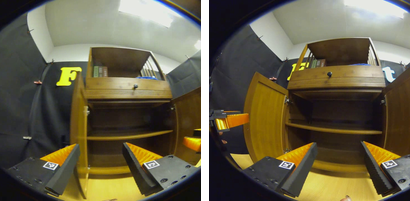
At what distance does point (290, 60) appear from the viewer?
1.238 meters

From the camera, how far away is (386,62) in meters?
0.794

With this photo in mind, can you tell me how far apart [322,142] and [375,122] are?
0.485 metres

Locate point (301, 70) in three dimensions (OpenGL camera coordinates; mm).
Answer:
(-62, 215, -556)

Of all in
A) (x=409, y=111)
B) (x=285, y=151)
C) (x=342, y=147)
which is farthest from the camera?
(x=342, y=147)

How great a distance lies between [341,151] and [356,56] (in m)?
1.034

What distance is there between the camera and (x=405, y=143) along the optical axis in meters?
0.108

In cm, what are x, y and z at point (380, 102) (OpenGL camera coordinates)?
(34.7, -1.4, -34.3)

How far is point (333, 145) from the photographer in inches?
25.48

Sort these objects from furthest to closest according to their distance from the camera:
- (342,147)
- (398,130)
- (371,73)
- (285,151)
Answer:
(342,147) > (285,151) > (371,73) > (398,130)

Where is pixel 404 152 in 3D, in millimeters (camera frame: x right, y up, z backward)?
(246, -175, -96)

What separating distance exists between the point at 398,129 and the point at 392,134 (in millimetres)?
54

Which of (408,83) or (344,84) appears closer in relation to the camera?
(408,83)

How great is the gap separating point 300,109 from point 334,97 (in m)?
0.277

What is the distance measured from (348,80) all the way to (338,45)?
0.534 meters

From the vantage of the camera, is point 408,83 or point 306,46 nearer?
point 408,83

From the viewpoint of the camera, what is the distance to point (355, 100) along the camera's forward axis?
660 mm

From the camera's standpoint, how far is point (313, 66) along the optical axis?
2.691 feet

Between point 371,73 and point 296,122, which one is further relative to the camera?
point 296,122

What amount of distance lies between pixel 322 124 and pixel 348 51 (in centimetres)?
81.6

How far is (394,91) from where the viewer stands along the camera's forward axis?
20.5 centimetres

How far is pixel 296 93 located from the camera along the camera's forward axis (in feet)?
1.873

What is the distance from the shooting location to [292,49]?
1.924 m
